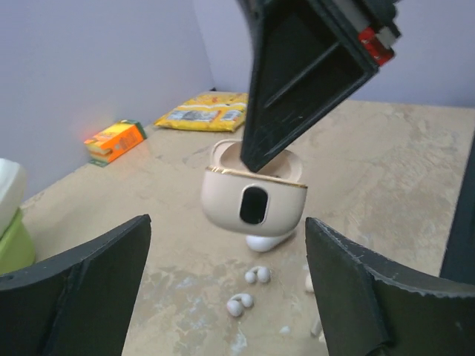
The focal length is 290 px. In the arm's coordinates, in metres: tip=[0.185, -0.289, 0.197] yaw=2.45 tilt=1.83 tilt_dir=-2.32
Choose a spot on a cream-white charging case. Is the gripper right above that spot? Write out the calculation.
Cream-white charging case: at (245, 202)
Where the gripper would land: (226, 228)
Error right in the image ≈ 0.013 m
Error up in the image ≈ -0.001 m
Image right, in the arm's axes = (cos(yaw), sin(yaw)) = (cos(2.45), sin(2.45)) = (-0.770, 0.638)
Image up, in the arm's axes = (-sin(yaw), cos(yaw)) = (-0.638, -0.770)
Move = error right · image right + error up · image up = 0.013 · (-0.770, 0.638) + (-0.001) · (-0.638, -0.770) = (-0.009, 0.009) m
Goal = tip + move = (0.185, -0.289) + (-0.009, 0.009) = (0.176, -0.280) m
Length of the move = √((-0.009)² + 0.009²) = 0.013 m
Lined up (within 0.02 m)? 0.013 < 0.02, so yes
